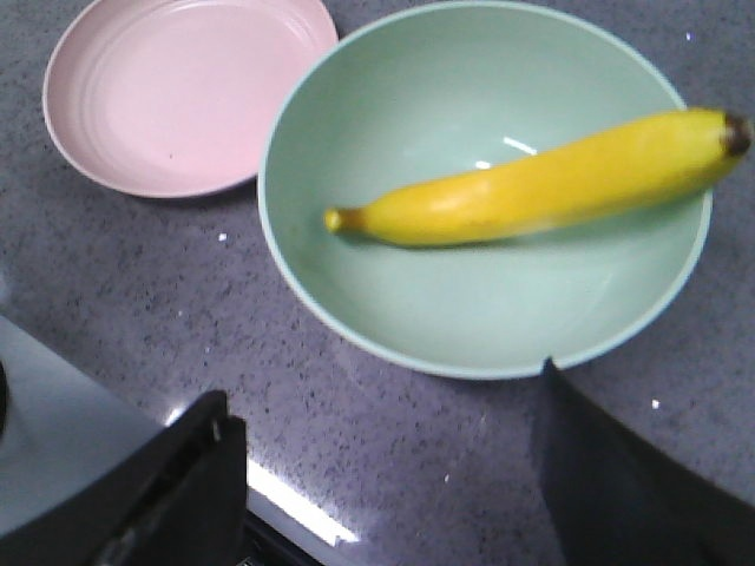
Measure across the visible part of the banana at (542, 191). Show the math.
True size ~ 3.6 cm
Edge pixels: (533, 156), (553, 228)
Apparent size = sqrt((553 - 533)**2 + (228 - 156)**2) = 75 px
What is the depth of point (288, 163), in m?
0.28
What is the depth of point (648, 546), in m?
0.07
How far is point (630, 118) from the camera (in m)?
0.29
